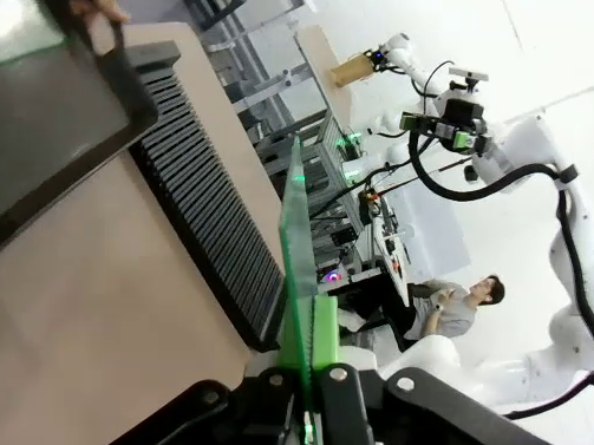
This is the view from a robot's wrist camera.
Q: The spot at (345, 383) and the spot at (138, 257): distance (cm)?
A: 40.5 cm
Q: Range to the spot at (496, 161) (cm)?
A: 73.0 cm
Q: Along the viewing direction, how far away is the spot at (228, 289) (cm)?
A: 58.2 cm
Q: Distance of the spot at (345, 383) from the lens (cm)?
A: 10.3 cm
